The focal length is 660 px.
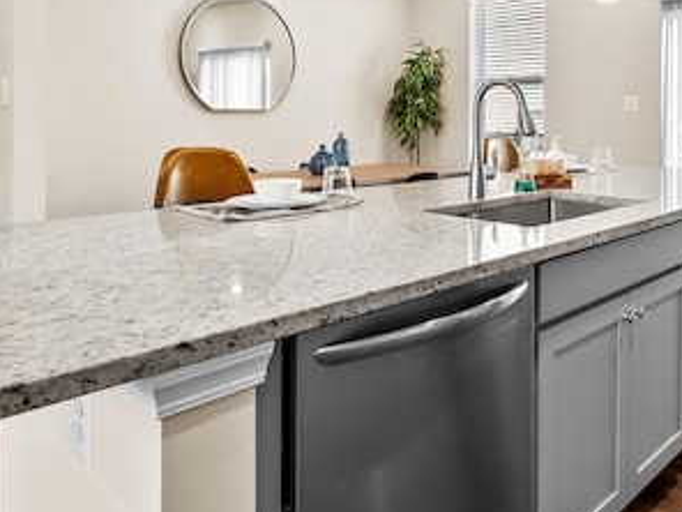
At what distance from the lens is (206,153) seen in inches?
85.8

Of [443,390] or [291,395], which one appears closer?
[291,395]

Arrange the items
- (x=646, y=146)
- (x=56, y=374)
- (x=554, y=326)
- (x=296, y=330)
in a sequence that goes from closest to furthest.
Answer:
(x=56, y=374) < (x=296, y=330) < (x=554, y=326) < (x=646, y=146)

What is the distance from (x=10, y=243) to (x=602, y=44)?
468 cm

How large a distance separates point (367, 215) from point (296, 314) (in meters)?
0.89

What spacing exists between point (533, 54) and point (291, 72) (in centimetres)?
209

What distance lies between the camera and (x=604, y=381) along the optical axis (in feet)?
5.33

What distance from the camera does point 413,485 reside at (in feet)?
3.85

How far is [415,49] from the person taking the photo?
247 inches

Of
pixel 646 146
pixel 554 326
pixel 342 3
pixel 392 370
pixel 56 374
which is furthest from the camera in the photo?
pixel 342 3

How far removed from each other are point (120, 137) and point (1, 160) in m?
1.81

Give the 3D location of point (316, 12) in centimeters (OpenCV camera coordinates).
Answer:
(-20, -211, 561)

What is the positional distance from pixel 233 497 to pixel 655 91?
468 cm

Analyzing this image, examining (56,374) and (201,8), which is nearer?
(56,374)

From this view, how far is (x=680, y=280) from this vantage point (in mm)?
1902

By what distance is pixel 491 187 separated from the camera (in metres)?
2.40

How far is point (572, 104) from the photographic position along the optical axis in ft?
17.1

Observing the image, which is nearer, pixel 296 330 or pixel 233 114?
pixel 296 330

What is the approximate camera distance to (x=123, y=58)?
4.63 meters

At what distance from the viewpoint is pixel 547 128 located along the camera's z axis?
5.44 m

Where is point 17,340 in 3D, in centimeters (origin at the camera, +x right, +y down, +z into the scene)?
(-35, 9, 82)

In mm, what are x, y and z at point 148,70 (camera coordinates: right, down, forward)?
(-1319, -1318, 4752)

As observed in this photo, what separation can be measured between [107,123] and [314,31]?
1947mm
